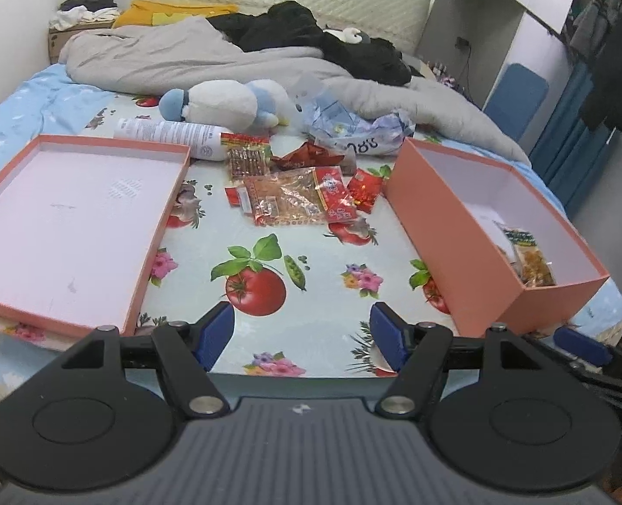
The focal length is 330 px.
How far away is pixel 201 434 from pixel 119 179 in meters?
0.483

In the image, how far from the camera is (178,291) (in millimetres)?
330

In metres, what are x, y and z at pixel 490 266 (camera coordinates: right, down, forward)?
(0.210, 0.018, 0.340)

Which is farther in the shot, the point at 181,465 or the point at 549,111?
the point at 549,111

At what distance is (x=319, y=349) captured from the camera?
1.080 feet

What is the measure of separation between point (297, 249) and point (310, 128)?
323 millimetres

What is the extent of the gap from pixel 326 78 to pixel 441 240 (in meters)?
0.566

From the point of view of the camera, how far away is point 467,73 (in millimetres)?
1847

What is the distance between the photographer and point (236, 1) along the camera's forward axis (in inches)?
56.85

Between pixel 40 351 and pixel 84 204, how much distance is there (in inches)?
9.03

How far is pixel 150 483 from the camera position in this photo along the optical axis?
0.037m

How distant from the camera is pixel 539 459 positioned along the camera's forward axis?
0.038 metres

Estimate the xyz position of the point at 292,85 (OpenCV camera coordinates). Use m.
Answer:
(-0.038, -0.361, 0.640)

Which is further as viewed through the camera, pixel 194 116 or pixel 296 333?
pixel 194 116

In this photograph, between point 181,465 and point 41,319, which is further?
point 41,319

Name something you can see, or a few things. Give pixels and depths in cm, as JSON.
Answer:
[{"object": "shallow pink lid", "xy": [64, 230], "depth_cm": 33.3}, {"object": "deep pink box", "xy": [469, 259], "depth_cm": 37.6}, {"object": "white bottle", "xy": [173, 133], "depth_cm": 46.9}, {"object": "crumpled plastic bag", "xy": [347, 125], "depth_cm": 68.2}]

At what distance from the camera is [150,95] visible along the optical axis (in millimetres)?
650

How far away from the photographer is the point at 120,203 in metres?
0.396
